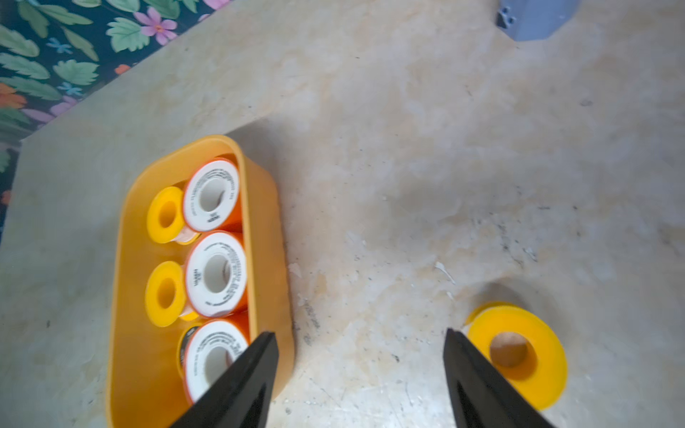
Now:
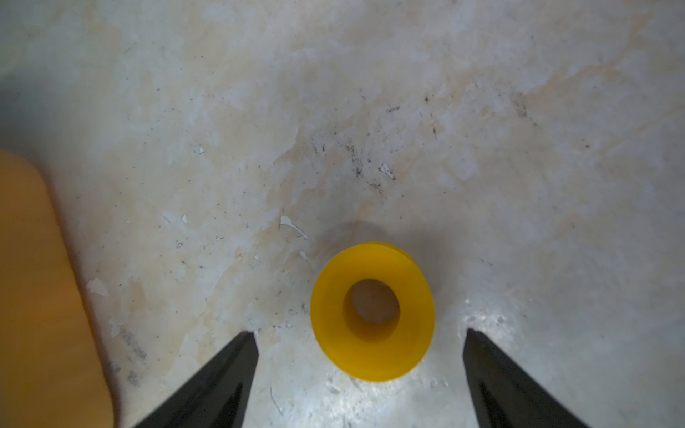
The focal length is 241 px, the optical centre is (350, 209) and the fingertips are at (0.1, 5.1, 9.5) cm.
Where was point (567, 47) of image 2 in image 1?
out of view
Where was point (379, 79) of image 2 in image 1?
[535, 182]
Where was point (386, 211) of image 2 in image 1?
[524, 283]
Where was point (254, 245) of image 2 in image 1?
[412, 276]
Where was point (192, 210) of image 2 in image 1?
[370, 237]
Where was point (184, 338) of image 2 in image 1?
[348, 324]
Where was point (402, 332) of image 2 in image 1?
[538, 381]
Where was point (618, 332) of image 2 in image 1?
out of view
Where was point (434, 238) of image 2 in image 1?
[564, 317]
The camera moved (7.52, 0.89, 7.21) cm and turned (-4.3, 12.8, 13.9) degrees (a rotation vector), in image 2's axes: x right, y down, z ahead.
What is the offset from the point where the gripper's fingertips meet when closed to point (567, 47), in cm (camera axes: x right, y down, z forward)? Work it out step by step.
Same point in image 1: out of view, so can't triangulate
Depth ≈ 13.0 cm
Right of the camera ≈ 11.7 cm
Down from the camera ≈ -8.2 cm
From the fingertips = (right, down, depth) − fingertips = (11.7, -8.2, 13.0) − (0.1, 5.1, 9.5) = (11.6, -13.3, 3.5) cm
Would closing now pinch that exact spot? no
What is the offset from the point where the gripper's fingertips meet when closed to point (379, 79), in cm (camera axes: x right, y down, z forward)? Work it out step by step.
Same point in image 1: (535, 182)
Lens distortion: small
With the camera's turn undone = (535, 182) rotated by (4.3, -12.8, -13.9) degrees = (451, 135)
Shift in x = 451 − 379 = 72 px
Pixels from centre = 451 − 350 = 101 px
Depth = (focal length × move right − pixels from centre × move ahead) ÷ shift = (241 × 7.52 − 101 × 7.21) ÷ 72 = (1812.32 − 728.21) ÷ 72 = 1084.11 ÷ 72 = 15.1 cm
Right of the camera ≈ 1.8 cm
Down from the camera ≈ -7.7 cm
From the fingertips = (right, down, depth) − fingertips = (1.8, -7.7, 15.1) − (0.1, 5.1, 9.5) = (1.7, -12.8, 5.6) cm
Would closing now pinch that exact spot? no
